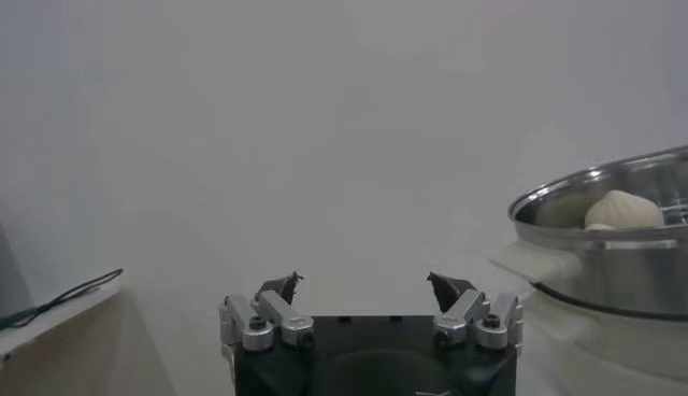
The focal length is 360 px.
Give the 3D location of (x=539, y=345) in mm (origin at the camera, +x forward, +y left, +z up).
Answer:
(491, -272, -198)

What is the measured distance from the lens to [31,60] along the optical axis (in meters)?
0.626

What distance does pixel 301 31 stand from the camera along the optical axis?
2.048ft

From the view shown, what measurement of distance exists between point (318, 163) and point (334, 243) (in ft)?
0.505

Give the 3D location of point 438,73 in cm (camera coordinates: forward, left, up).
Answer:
(63.7, -16.9, 23.4)

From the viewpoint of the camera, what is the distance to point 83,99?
0.634 metres

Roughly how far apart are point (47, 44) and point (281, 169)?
1.524ft

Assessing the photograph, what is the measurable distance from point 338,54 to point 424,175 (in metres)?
0.268

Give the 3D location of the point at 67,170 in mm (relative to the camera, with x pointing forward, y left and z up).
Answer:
(651, 513, 62)

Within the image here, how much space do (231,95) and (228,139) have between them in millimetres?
79

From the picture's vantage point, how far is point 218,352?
2.297 ft

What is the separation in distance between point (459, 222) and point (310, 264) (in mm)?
294

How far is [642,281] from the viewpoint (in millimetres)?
274

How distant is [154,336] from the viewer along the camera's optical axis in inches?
27.42

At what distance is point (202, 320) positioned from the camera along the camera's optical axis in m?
0.691

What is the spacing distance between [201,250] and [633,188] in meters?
0.691

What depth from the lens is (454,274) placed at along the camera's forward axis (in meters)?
0.684

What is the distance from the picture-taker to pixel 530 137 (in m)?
0.653
